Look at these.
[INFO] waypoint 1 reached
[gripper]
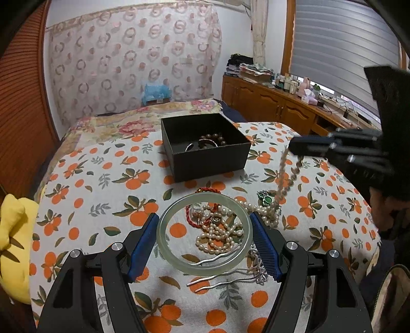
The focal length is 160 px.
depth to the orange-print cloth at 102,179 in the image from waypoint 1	23.7 centimeters
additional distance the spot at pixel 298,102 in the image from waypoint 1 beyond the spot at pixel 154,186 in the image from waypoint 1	88.4 centimeters
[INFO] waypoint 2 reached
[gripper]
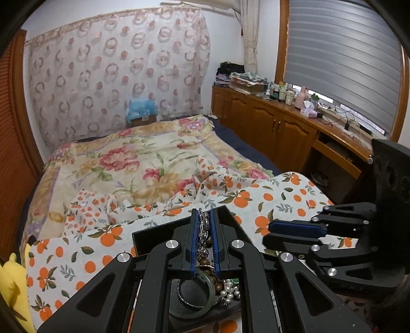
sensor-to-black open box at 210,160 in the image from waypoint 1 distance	23.7 centimeters
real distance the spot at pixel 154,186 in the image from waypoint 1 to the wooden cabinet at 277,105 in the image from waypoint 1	156.1 centimeters
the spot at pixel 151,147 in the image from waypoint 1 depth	31.2 centimeters
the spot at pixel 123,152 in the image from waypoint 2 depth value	92.4 centimeters
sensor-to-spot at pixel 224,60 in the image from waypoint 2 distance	175.1 centimeters
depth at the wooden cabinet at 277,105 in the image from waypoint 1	136.5 centimeters
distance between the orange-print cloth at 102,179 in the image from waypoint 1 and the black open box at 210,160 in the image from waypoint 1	19.1 centimeters
